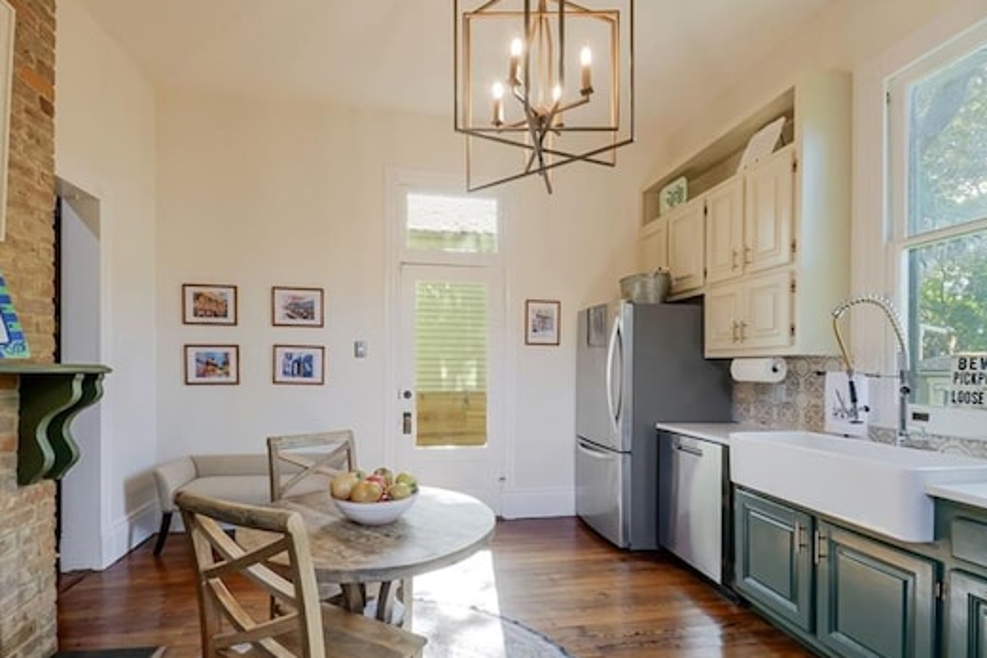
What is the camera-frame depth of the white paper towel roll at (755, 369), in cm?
297.5
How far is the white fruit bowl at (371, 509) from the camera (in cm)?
170.3
